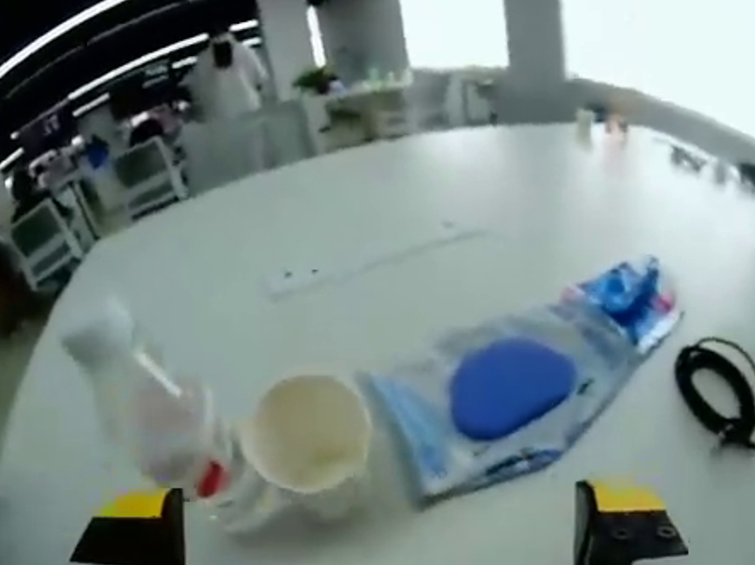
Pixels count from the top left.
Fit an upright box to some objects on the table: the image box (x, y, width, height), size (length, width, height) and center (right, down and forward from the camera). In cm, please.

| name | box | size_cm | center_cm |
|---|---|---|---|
| blue plastic package | [364, 258, 318, 242] | [38.3, 13.0, 3.4] | [18.6, 4.5, 28.0] |

